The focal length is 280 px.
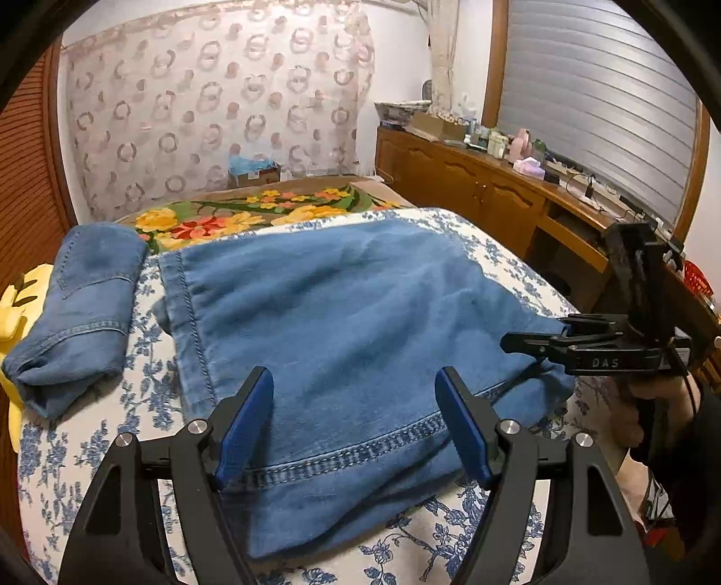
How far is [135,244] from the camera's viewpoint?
0.903 ft

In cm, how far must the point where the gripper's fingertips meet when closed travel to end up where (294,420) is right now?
3.5

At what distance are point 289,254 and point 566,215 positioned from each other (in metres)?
1.438

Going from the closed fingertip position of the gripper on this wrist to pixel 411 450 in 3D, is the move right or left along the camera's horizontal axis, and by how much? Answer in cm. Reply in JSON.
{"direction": "right", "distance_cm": 2.9}

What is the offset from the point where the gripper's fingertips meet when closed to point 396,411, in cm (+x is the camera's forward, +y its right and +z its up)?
(0.7, 2.3, -2.1)

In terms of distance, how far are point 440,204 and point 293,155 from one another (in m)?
1.123

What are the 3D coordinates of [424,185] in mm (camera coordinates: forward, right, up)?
(1765, 491, 823)

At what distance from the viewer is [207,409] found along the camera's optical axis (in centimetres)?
12.0

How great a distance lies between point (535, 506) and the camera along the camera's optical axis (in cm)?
12.4

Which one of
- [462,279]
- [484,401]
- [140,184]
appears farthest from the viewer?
[140,184]

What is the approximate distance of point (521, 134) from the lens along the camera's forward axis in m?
1.199

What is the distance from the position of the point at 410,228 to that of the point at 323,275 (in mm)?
144

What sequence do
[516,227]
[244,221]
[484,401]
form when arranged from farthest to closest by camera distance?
[516,227], [244,221], [484,401]

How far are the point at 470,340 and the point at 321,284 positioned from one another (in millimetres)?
117

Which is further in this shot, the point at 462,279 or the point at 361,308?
the point at 462,279

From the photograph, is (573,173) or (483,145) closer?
(573,173)

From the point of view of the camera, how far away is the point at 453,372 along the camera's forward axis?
0.347 feet

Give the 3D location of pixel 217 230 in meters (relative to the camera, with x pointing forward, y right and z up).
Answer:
(0.918, -0.502, 0.275)

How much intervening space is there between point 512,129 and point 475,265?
6.244 ft

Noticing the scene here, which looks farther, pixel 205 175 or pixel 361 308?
pixel 205 175

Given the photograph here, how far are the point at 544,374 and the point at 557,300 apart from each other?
0.619 ft

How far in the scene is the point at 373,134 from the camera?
2036mm

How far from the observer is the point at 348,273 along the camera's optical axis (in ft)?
0.706

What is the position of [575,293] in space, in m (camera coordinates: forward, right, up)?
(1.128, 1.175, 0.057)

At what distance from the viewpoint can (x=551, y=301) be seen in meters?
0.300

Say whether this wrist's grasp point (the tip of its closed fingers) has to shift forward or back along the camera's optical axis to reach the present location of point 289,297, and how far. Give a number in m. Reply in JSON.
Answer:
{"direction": "forward", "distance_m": 0.051}

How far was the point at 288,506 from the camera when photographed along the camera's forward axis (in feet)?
0.313
